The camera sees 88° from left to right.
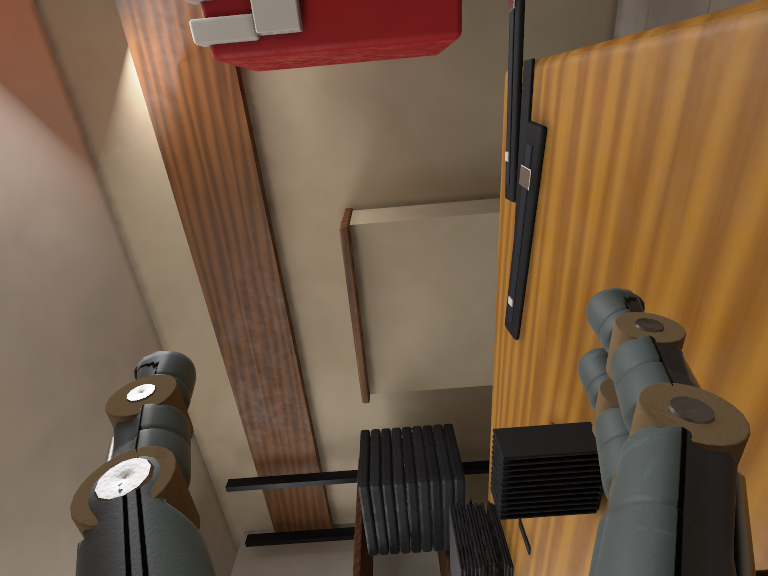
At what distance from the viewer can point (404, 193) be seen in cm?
190.8

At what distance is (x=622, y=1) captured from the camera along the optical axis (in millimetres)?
1576

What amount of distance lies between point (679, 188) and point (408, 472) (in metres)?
1.717

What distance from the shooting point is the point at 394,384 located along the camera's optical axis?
204.5 cm

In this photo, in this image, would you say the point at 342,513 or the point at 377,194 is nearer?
the point at 377,194

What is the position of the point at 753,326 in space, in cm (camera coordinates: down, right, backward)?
(2.7, 26.3, -28.5)

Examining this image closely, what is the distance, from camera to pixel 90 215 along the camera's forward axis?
1779 mm

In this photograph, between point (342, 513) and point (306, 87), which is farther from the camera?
point (342, 513)

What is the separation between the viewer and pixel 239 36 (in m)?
1.088

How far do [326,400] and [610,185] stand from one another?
7.243 feet

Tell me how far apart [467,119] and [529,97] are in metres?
1.211

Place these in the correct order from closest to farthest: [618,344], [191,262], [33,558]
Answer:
[618,344], [33,558], [191,262]

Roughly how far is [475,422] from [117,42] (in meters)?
2.630

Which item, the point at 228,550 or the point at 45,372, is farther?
the point at 228,550

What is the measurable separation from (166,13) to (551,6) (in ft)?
4.945

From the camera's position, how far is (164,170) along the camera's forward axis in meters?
1.846

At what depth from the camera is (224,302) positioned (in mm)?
2056

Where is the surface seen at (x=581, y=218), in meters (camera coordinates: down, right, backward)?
(-0.091, 0.258, -0.524)

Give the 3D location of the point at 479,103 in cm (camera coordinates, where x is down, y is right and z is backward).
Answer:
(-80.5, 41.7, -175.0)

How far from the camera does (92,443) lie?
5.529 ft

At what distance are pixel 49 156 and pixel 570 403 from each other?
2.003 metres

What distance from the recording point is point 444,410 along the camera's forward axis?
246.9cm

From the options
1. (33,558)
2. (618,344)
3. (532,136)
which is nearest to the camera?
(618,344)
